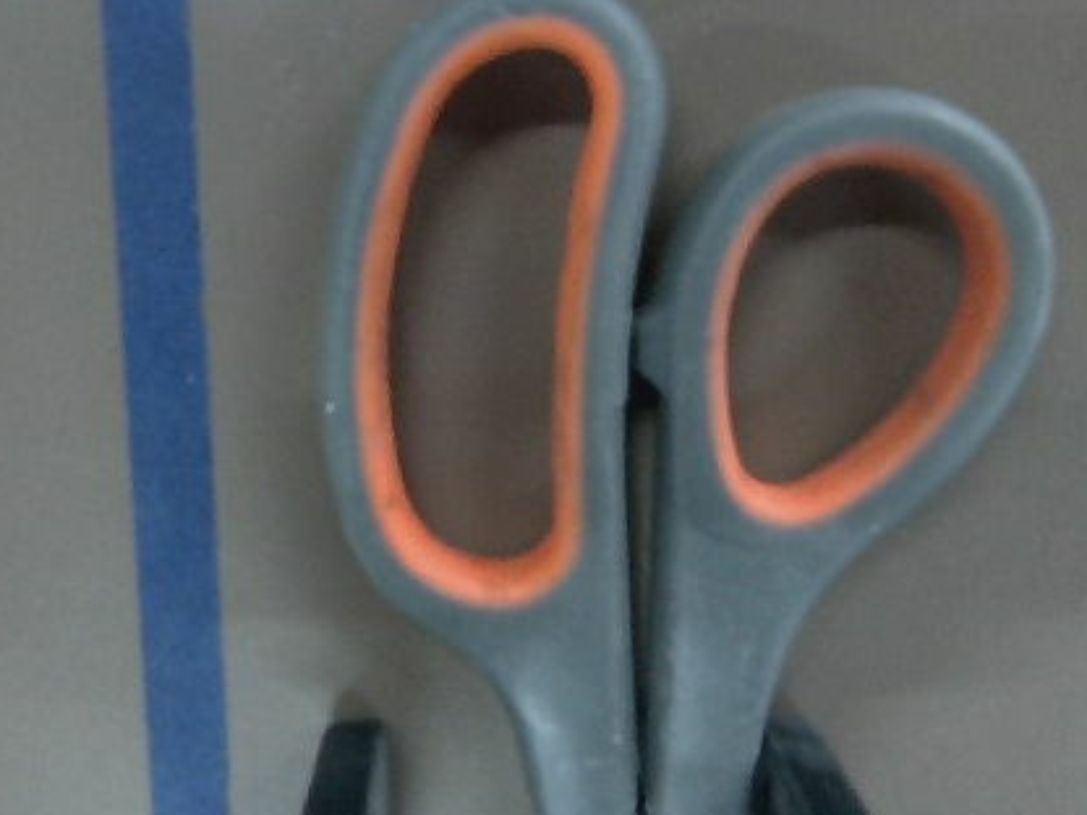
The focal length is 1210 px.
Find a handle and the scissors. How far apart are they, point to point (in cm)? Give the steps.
Handle: pixel (539, 615), depth ~ 13.9 cm
Scissors: pixel (638, 808), depth ~ 14.5 cm
Offset in the image plane ~ 2.7 cm
Depth offset = 14.5 - 13.9 = 0.6 cm
Straight-line distance = sqrt(offset in the image plane**2 + depth offset**2) = sqrt(2.7**2 + 0.6**2) = 2.8 cm
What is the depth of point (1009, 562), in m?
0.146
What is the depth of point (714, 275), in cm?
13.4
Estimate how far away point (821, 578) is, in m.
0.140
